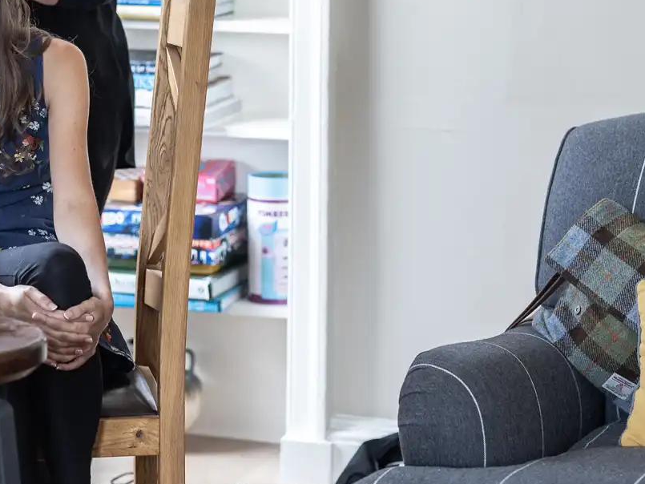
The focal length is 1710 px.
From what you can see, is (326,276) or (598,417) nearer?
(598,417)

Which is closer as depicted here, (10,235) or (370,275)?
(10,235)

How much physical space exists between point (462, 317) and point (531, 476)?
46.6 inches

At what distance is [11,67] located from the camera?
101 inches

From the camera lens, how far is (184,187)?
2.50m

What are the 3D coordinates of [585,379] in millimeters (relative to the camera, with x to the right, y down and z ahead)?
(408, 213, 2696)

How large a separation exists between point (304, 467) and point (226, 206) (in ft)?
1.95

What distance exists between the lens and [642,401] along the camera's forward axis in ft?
8.36

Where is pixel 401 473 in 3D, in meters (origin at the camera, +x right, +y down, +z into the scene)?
(0.11, 0.33, 2.46)

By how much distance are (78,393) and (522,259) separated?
1320 millimetres

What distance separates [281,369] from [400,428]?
1.37 meters

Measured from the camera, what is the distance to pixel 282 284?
12.3ft

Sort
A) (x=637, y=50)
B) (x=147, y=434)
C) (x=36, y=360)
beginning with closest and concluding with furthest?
(x=36, y=360), (x=147, y=434), (x=637, y=50)

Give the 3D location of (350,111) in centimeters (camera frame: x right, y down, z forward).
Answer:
(6, -27, 355)

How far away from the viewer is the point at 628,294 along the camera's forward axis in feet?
8.76

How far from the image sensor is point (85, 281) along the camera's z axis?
99.2 inches

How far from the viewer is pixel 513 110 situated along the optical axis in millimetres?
3460

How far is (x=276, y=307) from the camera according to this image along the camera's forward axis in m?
3.73

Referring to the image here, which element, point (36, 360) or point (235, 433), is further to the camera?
point (235, 433)

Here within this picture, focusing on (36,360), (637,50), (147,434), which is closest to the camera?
(36,360)

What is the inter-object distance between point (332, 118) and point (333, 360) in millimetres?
524

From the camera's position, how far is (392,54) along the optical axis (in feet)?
11.5

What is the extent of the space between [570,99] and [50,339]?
142 cm
